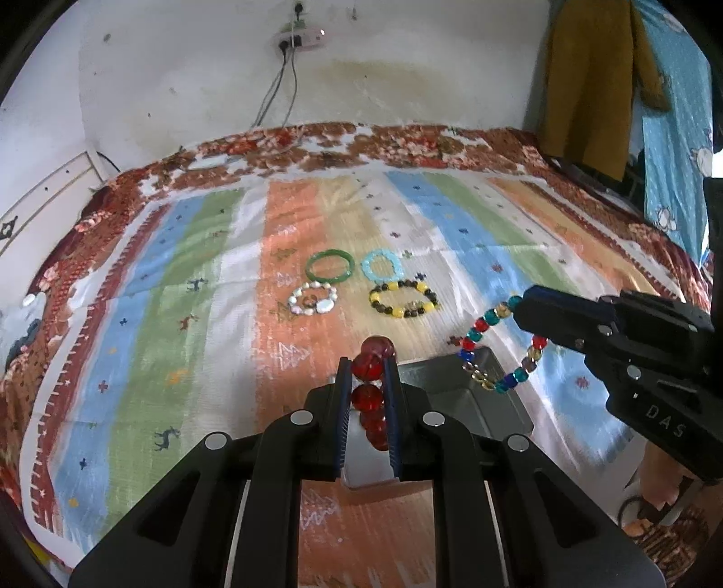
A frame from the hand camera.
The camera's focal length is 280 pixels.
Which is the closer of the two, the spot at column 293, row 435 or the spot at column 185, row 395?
the spot at column 293, row 435
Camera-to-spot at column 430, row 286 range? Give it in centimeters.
about 38.3 centimetres
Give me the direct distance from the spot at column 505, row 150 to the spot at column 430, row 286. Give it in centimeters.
about 95.3 centimetres
